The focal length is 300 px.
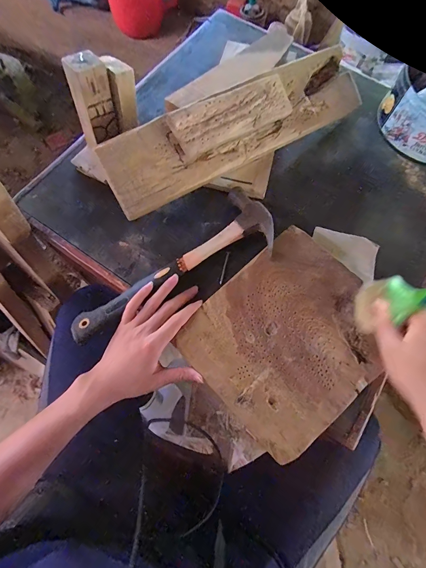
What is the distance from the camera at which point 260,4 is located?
0.720 metres

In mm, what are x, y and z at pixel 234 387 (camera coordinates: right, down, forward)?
(27, 134, 383)

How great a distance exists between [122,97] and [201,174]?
151 millimetres

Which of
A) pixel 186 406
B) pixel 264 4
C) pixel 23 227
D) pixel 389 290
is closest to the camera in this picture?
pixel 389 290

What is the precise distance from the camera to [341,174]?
20.47 inches

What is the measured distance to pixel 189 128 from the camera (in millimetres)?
415

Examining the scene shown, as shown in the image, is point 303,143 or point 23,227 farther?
point 303,143

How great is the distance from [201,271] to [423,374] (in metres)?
0.293

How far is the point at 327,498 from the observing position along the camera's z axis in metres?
0.480

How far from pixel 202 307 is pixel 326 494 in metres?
0.375

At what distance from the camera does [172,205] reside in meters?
0.483

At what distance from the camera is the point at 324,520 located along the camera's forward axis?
46.2 centimetres

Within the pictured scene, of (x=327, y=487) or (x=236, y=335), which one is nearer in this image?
(x=236, y=335)

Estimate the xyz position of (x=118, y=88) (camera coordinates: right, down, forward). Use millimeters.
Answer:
(-130, -270, 410)

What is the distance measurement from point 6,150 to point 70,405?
1.665 meters

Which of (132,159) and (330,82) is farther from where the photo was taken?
(330,82)

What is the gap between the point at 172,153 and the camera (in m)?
0.432

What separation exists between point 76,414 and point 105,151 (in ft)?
1.143

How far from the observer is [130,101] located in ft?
1.431

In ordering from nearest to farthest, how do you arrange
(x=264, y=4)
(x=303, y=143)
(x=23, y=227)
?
(x=23, y=227) < (x=303, y=143) < (x=264, y=4)

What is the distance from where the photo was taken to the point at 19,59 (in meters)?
1.357

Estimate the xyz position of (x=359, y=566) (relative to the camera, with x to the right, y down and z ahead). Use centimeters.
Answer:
(43.7, 84.4, 88.6)

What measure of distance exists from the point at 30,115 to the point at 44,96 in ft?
0.509
